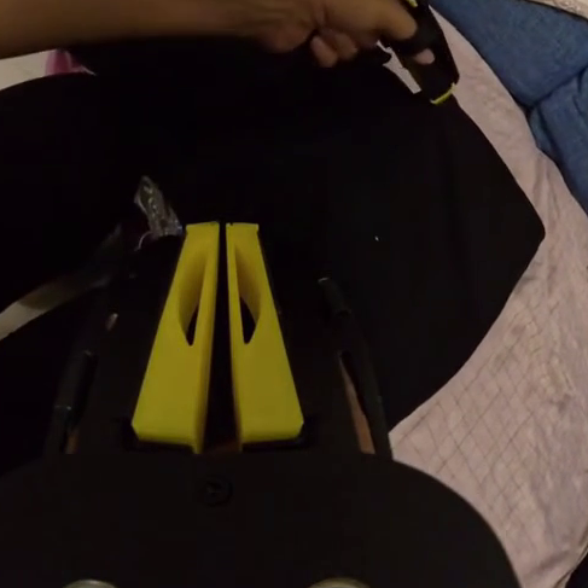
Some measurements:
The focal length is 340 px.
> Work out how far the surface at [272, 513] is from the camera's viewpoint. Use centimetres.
4.9 centimetres
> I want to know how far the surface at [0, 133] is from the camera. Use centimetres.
20.0 centimetres
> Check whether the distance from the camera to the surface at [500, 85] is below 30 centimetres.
No
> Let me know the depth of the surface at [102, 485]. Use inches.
1.8 inches
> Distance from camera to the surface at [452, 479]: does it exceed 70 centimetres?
No
